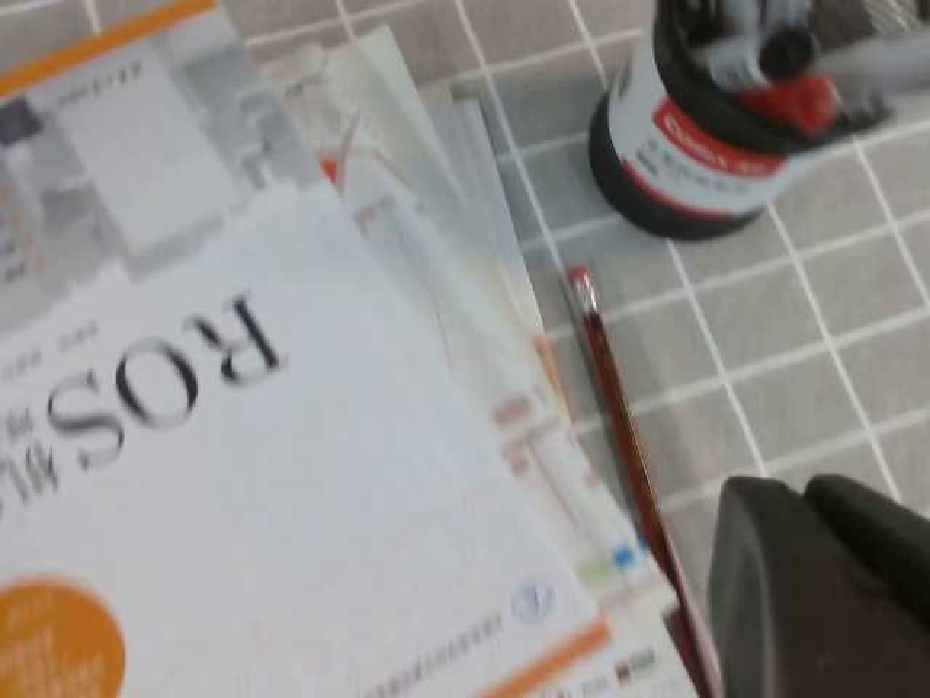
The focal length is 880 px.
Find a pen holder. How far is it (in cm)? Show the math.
Position in the image: (689, 163)
Opposite edges: (613, 85), (781, 192)
Size in pixels = √((781 - 613)² + (192 - 85)²) = 199 px
Physical size ≈ 7.2 cm
Distance = focal length × physical size / size in pixels = 880 × 7.2 / 199 = 31.8 cm
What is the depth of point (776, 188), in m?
0.318
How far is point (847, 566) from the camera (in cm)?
8.8
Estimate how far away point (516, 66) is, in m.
0.368
